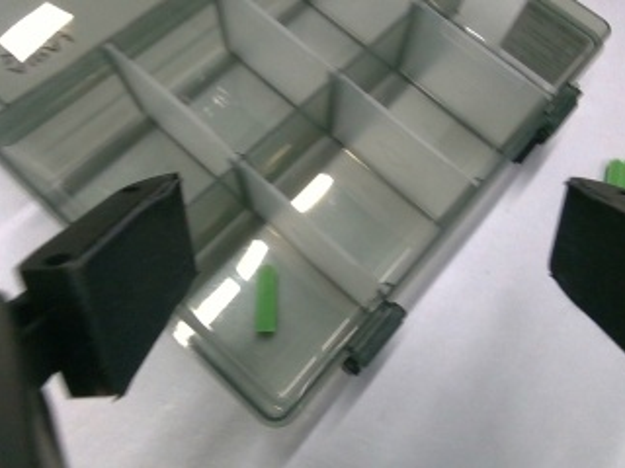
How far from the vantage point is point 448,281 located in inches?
6.66

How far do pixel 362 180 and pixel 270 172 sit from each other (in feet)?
0.132

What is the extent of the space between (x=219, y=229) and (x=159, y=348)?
0.049 m

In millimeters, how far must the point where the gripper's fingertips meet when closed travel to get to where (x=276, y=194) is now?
38

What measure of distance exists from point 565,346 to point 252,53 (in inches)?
7.02

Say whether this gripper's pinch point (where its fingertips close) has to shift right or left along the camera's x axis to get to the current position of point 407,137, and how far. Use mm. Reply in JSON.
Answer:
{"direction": "right", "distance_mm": 19}

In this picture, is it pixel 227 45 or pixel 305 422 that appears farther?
pixel 227 45

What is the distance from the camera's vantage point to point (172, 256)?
0.090 m

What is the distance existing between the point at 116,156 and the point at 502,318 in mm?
172

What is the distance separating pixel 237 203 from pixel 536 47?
15.5 cm

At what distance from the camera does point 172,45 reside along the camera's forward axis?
7.80 inches

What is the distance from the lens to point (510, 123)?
17.1 cm

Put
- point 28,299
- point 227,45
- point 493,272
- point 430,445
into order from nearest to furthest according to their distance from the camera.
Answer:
point 28,299, point 430,445, point 493,272, point 227,45

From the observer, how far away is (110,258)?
0.071 metres

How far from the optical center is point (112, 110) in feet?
0.617

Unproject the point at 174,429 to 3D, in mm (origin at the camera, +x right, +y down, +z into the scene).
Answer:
(-47, 68, 151)

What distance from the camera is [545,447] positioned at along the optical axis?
150 mm

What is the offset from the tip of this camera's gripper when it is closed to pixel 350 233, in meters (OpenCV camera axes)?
(0.002, 0.004, 0.068)

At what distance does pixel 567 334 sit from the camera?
16.3 cm

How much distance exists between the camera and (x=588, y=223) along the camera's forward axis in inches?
3.09

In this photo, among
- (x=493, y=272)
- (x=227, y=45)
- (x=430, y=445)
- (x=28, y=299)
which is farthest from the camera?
(x=227, y=45)

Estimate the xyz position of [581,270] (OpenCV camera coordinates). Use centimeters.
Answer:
(5.5, 0.7, 8.2)

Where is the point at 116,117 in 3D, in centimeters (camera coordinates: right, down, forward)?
(-8.3, -4.9, 18.7)

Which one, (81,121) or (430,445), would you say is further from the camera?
(81,121)

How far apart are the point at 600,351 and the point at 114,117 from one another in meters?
0.224

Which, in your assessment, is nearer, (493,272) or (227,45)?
(493,272)

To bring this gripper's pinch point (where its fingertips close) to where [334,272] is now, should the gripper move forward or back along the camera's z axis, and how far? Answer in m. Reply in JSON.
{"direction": "forward", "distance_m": 0.048}
